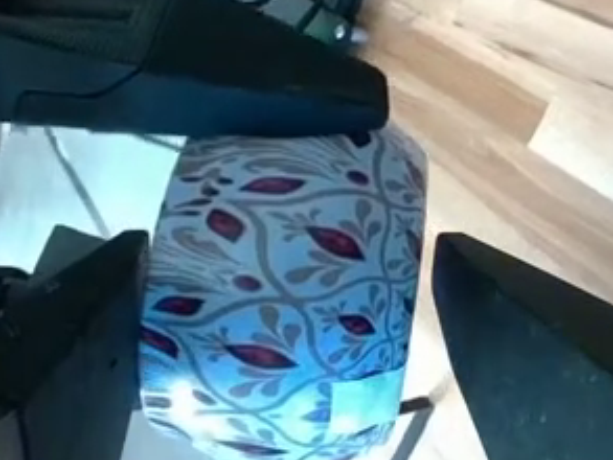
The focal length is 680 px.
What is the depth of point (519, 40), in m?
0.459
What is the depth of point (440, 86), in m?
0.519
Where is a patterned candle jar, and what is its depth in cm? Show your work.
Pixel: (283, 270)
Opposite edges: (149, 276), (413, 312)
Apparent span = √((413 − 149)² + (312 − 276)²) = 266 px
True span ≈ 3.7 cm
Depth = focal length × true span ÷ apparent span = 680 × 3.7 ÷ 266 = 9.5 cm
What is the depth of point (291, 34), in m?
0.108
